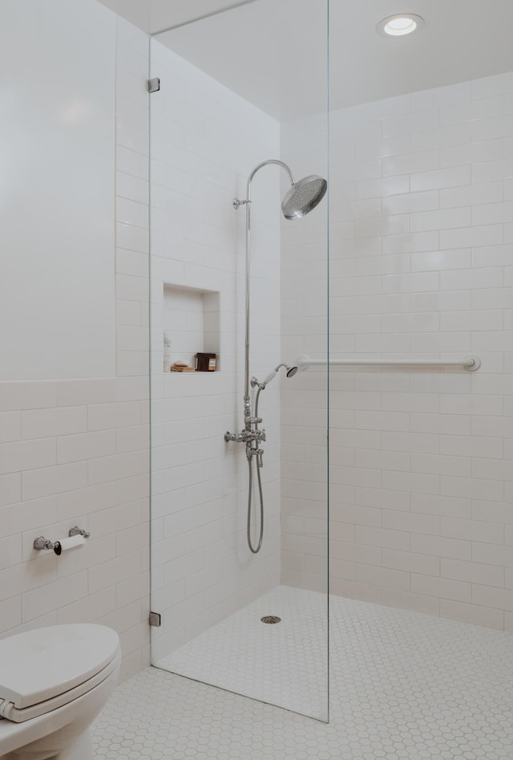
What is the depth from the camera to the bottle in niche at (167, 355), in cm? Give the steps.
Edges: (166, 333), (166, 372)
Actual size across the line of sight ≈ 15.6 cm
Size in the image = 372 - 333 = 39 px
Focal length ≈ 610 px
Depth = focal length · actual size / size in the image = 610 · 15.6 / 39 = 244.0 cm
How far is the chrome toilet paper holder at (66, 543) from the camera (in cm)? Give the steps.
Edges: (33, 549), (89, 533)
Actual size across the line of sight ≈ 18.9 cm
Size in the image = √((89 - 33)² + (549 - 533)²) = 58 px
Depth = focal length · actual size / size in the image = 610 · 18.9 / 58 = 198.8 cm
